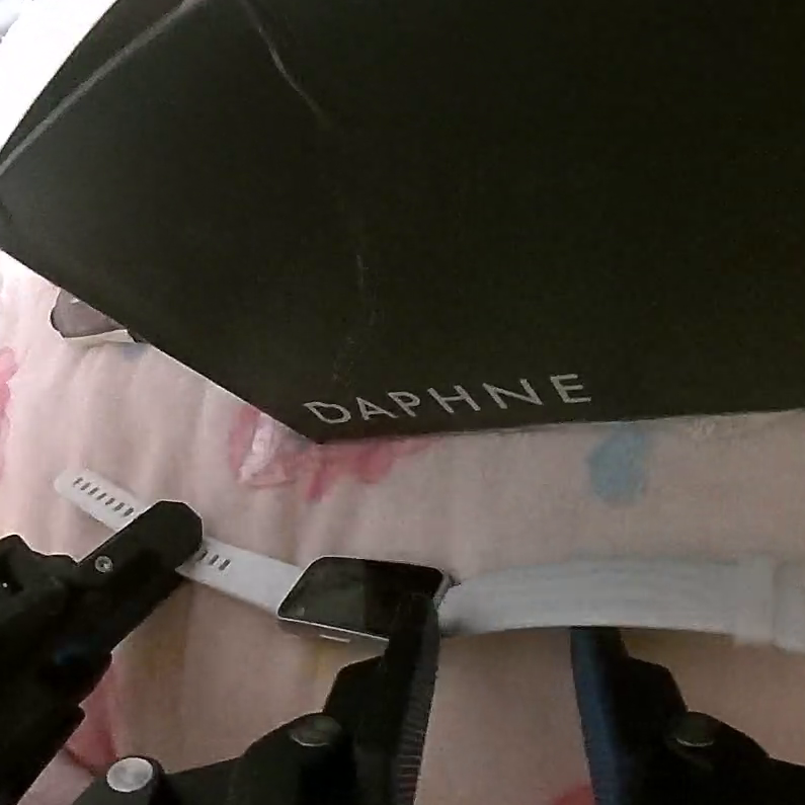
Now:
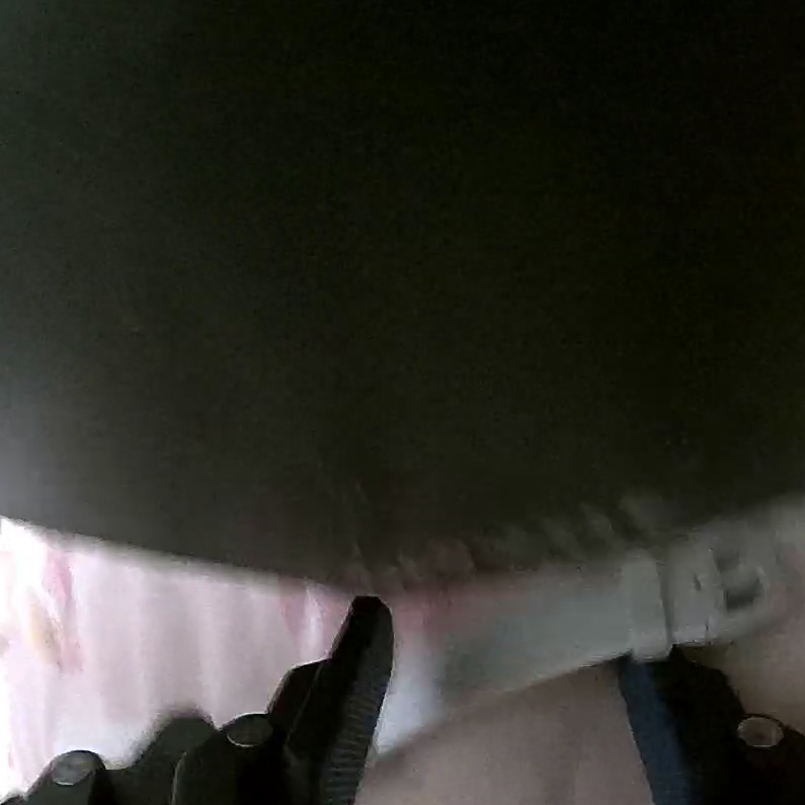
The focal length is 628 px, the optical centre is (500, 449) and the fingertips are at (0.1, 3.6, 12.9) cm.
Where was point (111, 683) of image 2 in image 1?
[30, 500]
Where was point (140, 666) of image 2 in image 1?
[66, 484]
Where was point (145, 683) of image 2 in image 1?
[68, 500]
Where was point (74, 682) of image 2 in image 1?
out of view
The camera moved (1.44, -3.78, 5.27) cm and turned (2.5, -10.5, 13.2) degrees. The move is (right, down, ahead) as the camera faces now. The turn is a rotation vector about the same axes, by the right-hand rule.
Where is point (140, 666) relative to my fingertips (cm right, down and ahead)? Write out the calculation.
In image 1: (66, 484)
Lens distortion: too large to triangulate
Depth by eye ≈ 19.7 cm
Right of the camera ≈ -13.5 cm
Down from the camera ≈ 8.1 cm
Offset = (right, down, depth) - fingertips = (-13.5, 8.1, 19.7) - (0.1, 3.6, 12.9) = (-13.6, 4.5, 6.8) cm
Between the fingers? no
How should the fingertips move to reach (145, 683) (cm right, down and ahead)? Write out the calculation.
In image 1: (68, 500)
Lens distortion: too large to triangulate
Depth by eye ≈ 19.4 cm
Right of the camera ≈ -13.2 cm
Down from the camera ≈ 8.7 cm
Offset = (right, down, depth) - fingertips = (-13.2, 8.7, 19.4) - (0.1, 3.6, 12.9) = (-13.3, 5.1, 6.5) cm
Between the fingers? no
